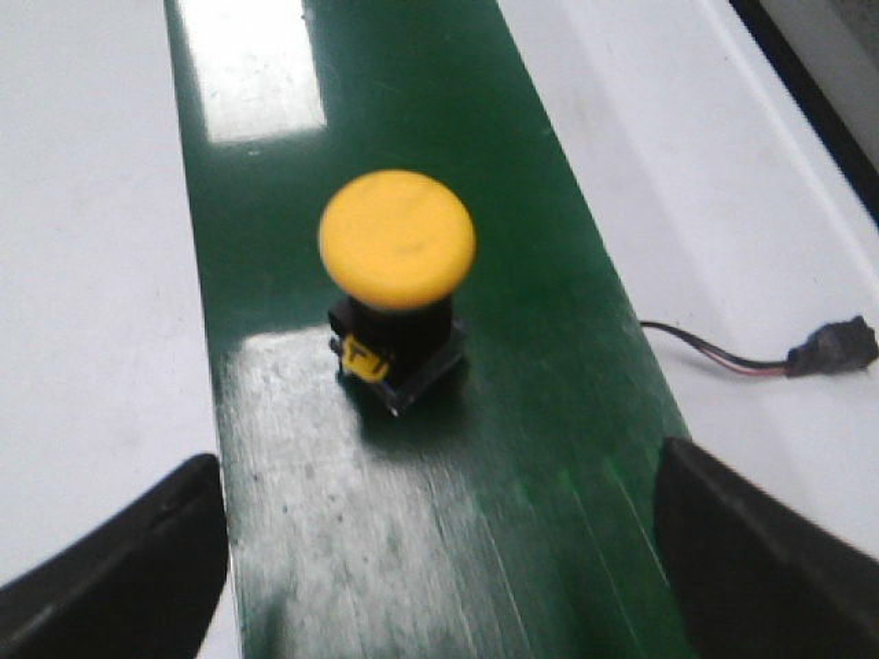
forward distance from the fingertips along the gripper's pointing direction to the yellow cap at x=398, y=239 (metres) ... 0.05
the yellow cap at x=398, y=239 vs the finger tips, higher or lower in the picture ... higher
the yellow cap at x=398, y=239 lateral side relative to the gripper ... left
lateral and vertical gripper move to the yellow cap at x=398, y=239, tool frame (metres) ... 0.01 left / 0.03 up
